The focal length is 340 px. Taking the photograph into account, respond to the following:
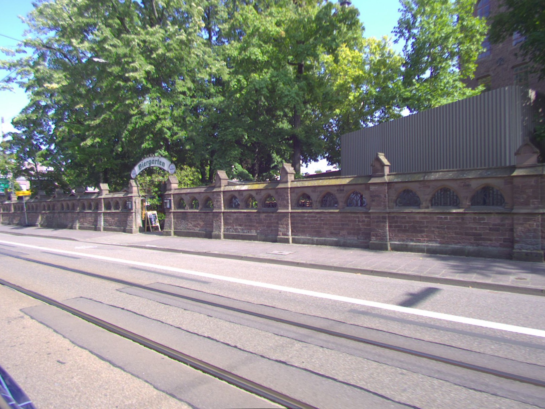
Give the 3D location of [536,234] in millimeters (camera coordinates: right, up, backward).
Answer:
(6058, -661, -7880)

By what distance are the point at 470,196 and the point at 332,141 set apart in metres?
20.5

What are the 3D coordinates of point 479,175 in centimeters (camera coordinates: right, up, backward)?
(518, 70, -861)

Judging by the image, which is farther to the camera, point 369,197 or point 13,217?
point 13,217

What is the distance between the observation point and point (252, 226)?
43.5ft

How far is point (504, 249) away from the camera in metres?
8.33

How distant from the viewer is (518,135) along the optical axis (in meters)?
9.54

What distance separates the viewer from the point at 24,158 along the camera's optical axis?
33184 millimetres

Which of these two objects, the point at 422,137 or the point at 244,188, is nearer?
the point at 422,137

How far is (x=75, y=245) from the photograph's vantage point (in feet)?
47.4

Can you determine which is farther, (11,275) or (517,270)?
(11,275)

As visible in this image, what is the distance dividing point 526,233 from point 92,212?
22076mm

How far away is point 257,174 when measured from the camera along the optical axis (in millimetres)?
30464

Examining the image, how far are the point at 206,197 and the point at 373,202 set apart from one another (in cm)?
723

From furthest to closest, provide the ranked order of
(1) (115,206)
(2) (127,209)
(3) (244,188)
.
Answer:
(1) (115,206)
(2) (127,209)
(3) (244,188)

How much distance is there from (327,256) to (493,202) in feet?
16.7

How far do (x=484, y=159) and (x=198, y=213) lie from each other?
11.0 metres

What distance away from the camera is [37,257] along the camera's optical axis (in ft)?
34.0

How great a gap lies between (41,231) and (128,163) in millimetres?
10203

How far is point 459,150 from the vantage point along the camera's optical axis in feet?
35.1

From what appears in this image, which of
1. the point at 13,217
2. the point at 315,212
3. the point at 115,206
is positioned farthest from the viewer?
the point at 13,217

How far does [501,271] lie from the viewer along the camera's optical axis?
6958 millimetres

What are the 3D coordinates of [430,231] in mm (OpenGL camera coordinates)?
(4321, -724, -9349)
